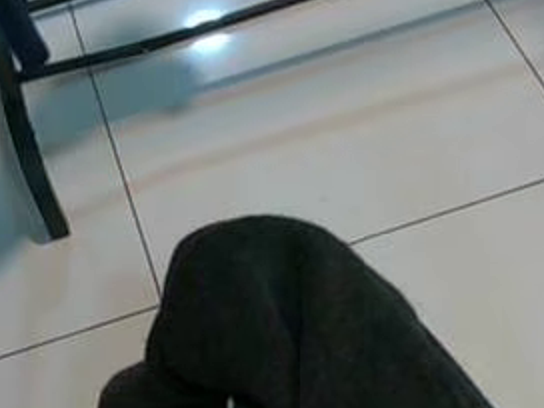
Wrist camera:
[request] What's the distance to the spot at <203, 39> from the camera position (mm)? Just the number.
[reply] 1079
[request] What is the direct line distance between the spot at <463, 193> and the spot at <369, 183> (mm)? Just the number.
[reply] 107
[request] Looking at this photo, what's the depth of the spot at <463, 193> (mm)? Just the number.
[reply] 945
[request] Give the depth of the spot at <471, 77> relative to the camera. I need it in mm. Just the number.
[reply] 1031
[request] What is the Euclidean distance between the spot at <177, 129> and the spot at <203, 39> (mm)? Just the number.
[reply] 146
